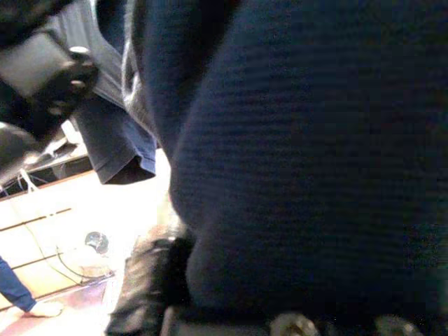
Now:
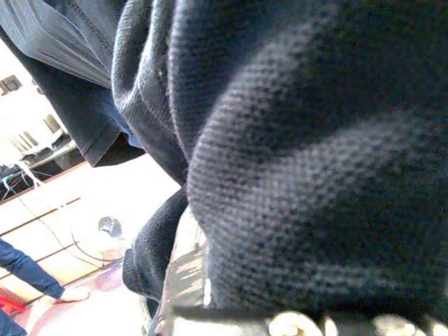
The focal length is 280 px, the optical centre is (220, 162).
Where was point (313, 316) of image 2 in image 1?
on the gripper
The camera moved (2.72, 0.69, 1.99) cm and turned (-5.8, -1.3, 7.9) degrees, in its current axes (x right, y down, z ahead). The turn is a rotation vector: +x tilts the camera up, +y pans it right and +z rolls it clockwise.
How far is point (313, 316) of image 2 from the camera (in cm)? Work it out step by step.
Same point in image 1: it moves with the camera, so can't triangulate
Depth by eye ≈ 6.1 cm
